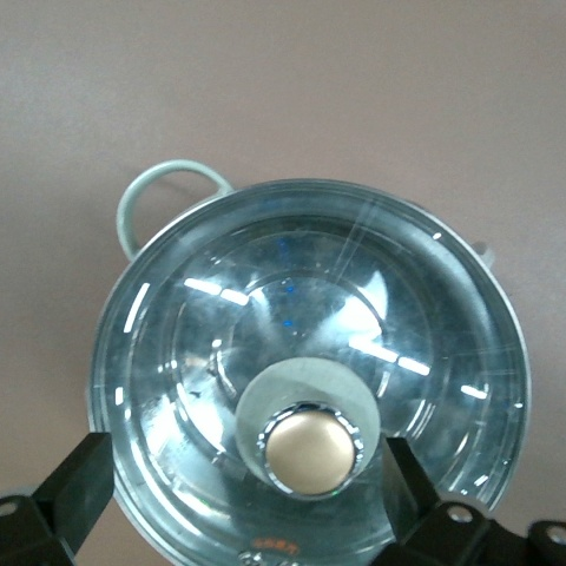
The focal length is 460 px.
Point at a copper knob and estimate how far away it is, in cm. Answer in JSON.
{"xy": [309, 451], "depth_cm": 19.0}
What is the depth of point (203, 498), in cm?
28.0
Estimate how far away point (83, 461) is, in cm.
12.8
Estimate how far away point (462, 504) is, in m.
0.107
